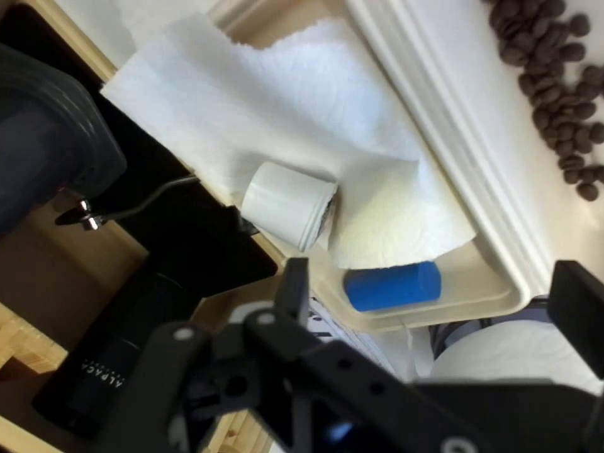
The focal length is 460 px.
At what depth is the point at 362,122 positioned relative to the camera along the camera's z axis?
0.655 ft

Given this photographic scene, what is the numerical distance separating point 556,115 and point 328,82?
11.8 cm

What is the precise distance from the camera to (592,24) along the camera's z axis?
0.628 ft

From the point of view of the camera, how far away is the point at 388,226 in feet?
0.734

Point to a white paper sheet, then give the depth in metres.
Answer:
(313,107), 0.194 metres

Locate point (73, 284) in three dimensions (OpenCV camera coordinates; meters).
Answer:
(-0.160, 0.041, 0.341)

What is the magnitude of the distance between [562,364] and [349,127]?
0.568 ft

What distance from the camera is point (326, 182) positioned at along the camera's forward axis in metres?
0.219

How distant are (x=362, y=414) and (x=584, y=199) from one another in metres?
0.226

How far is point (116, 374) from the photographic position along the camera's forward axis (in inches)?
11.18

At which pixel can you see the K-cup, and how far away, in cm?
[287, 205], 21.7 cm

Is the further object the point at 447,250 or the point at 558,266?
the point at 447,250

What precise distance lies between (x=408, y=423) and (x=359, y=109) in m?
0.148

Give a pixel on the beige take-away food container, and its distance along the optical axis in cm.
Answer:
(482, 208), 22.7 cm

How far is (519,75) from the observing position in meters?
0.214

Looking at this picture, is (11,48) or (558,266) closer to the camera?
(558,266)

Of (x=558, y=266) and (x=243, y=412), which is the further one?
(x=243, y=412)

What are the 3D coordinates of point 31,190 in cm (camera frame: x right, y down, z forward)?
(-13.7, -1.8, 24.9)

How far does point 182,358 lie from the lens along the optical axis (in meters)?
0.101

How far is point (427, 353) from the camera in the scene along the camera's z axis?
0.328 meters
